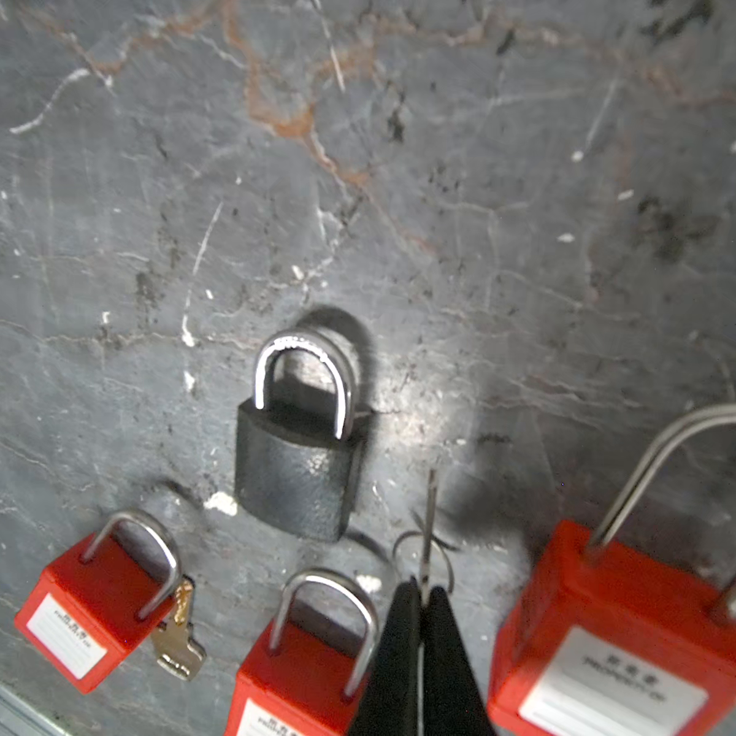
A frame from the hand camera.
1. What is the true length of the small black padlock, not its size in pixels, in inches? Number only.
2.0
2. How wide is the small black padlock, so I know how far to open the claw, in inches? Number only.
1.2
